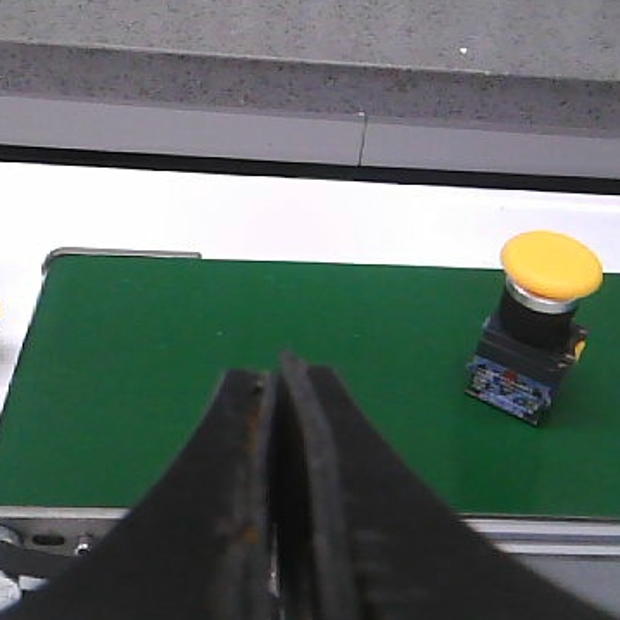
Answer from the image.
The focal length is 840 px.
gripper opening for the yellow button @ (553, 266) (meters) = 0.04
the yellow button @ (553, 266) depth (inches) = 13
